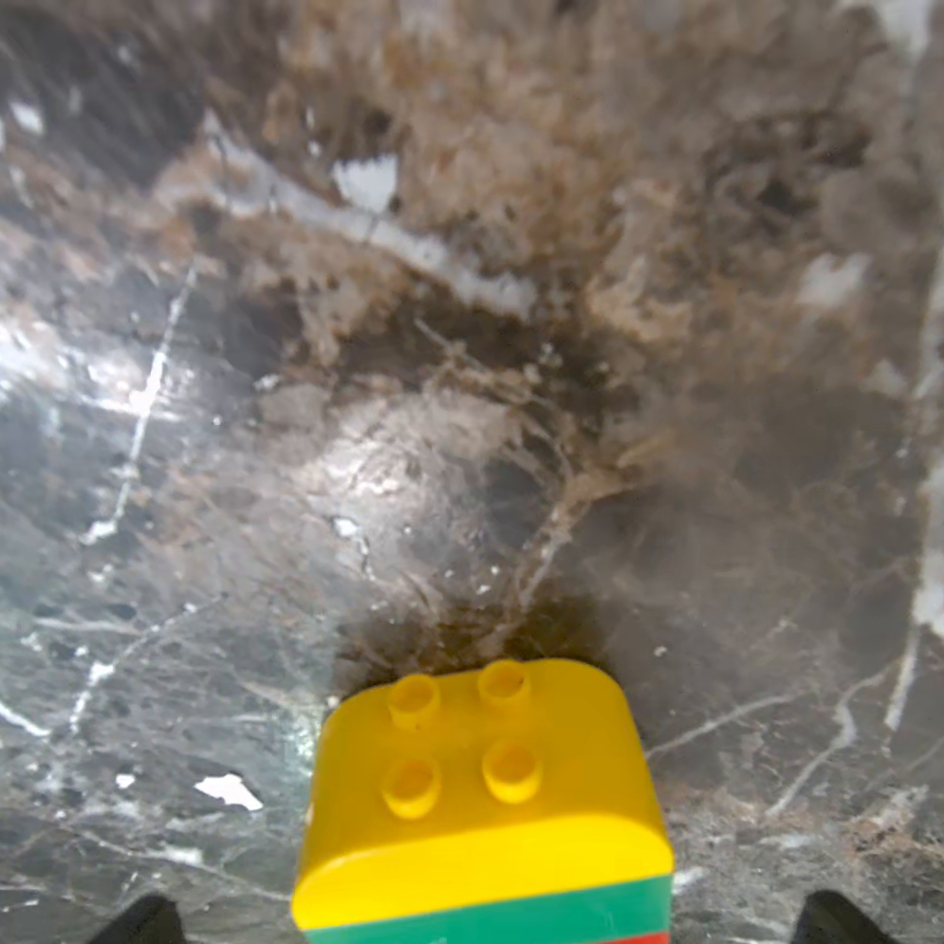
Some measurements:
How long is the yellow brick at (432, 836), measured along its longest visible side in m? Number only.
0.055

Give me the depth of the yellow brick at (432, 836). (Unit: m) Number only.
0.096

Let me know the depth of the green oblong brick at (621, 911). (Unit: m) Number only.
0.110

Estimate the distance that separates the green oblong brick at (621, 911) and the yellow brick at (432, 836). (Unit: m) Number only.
0.038

